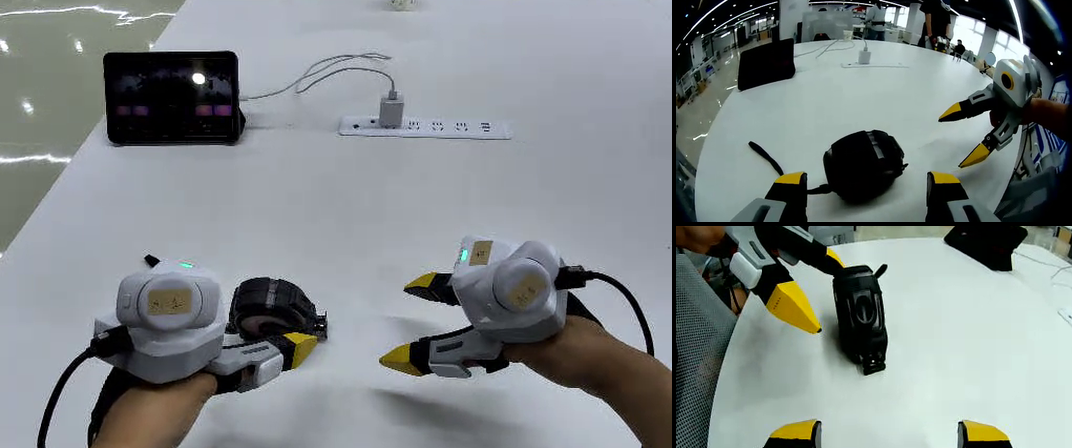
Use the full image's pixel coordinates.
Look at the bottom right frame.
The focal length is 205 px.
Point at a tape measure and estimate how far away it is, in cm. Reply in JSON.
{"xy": [859, 313], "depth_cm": 18.9}
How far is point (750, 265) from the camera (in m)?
0.117
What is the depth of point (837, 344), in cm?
24.1
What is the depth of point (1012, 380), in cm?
19.8
